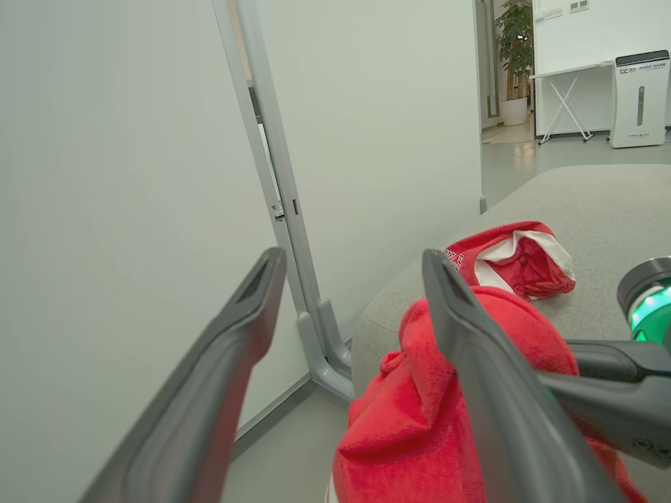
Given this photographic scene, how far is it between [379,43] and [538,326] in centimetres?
94.5

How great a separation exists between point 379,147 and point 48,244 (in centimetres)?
75.2

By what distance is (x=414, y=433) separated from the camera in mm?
115

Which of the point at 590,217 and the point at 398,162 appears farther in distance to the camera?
the point at 398,162

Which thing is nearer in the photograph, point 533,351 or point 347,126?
point 533,351

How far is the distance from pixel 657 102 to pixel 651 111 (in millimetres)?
75

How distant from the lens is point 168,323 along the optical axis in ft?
1.996

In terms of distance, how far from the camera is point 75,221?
1.622 ft

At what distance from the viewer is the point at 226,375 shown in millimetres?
68

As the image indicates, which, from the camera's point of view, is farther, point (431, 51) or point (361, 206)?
point (431, 51)

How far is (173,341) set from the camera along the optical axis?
617 mm

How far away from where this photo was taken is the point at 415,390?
0.123m

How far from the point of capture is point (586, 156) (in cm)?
282.4

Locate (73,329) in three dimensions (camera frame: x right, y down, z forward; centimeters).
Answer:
(-39.1, 11.7, 51.0)

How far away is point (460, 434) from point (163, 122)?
2.018ft

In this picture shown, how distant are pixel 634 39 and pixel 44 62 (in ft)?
13.433

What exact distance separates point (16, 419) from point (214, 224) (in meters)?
0.403

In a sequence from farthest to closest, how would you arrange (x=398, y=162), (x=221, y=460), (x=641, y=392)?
1. (x=398, y=162)
2. (x=641, y=392)
3. (x=221, y=460)

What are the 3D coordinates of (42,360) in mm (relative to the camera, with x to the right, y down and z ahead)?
(-420, 156, 487)

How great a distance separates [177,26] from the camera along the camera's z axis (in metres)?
0.548

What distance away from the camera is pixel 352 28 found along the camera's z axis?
2.645ft

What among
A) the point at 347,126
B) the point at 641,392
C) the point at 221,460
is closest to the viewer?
the point at 221,460

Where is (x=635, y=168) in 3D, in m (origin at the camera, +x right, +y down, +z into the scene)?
(0.868, -0.239, 0.932)
